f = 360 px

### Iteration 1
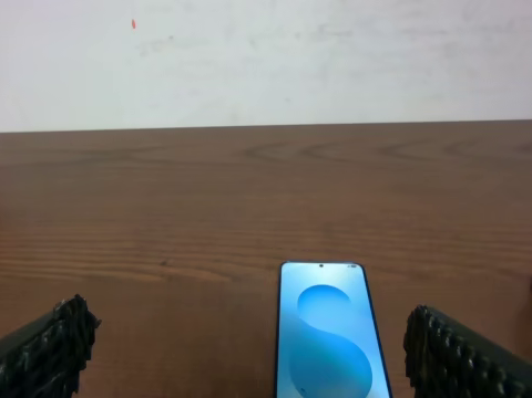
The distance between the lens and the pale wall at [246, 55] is 55.3 centimetres.
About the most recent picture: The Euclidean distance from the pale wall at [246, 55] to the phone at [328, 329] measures 43.3 centimetres.
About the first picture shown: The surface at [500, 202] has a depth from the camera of 41.9 centimetres.

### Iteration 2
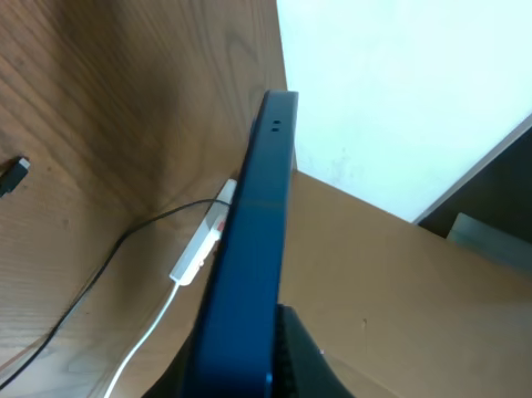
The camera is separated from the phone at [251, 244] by 8.3 centimetres.
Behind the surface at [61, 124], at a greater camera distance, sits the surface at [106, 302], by 19.0 centimetres.
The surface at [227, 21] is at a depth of 41.9 centimetres.

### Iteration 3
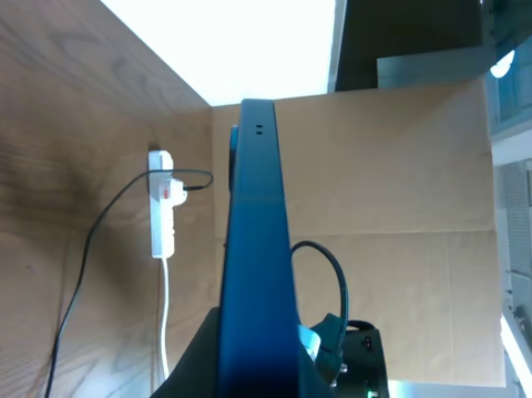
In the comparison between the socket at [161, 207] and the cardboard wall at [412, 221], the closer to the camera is the socket.
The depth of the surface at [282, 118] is 106.4 centimetres.
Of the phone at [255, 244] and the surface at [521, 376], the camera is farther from the surface at [521, 376].

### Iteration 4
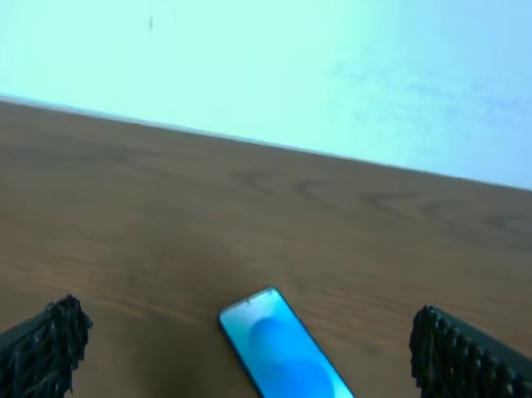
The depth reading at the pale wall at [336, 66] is 53.7 centimetres.
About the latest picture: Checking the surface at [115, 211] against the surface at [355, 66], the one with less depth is the surface at [115, 211].

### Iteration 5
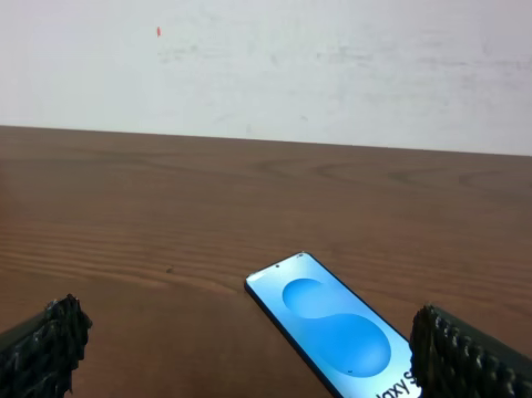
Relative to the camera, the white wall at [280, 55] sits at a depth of 55.0 centimetres.
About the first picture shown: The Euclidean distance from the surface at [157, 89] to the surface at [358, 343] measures 49.1 centimetres.
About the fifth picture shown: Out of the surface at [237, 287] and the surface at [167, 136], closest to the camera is the surface at [237, 287].
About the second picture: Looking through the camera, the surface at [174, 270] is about 61.3 centimetres away.
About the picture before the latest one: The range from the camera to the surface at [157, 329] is 34.9 centimetres.
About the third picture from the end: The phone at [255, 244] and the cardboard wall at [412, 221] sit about 98.3 centimetres from each other.
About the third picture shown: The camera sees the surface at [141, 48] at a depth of 66.9 centimetres.
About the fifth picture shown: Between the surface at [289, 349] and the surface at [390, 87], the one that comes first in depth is the surface at [289, 349].
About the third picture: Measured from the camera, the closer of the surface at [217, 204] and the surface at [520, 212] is the surface at [217, 204].
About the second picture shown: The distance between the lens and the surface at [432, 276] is 93.5 centimetres.
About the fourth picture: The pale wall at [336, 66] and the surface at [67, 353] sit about 52.7 centimetres from each other.
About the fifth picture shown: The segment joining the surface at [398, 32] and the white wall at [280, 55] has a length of 17.3 centimetres.
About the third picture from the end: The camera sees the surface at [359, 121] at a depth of 102.0 centimetres.
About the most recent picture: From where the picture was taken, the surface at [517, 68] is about 54.8 centimetres away.
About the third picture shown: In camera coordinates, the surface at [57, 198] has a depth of 43.0 centimetres.
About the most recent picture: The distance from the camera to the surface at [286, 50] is 54.6 centimetres.
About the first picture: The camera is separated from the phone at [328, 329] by 27.1 centimetres.
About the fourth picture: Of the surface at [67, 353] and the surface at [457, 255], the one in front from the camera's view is the surface at [67, 353].
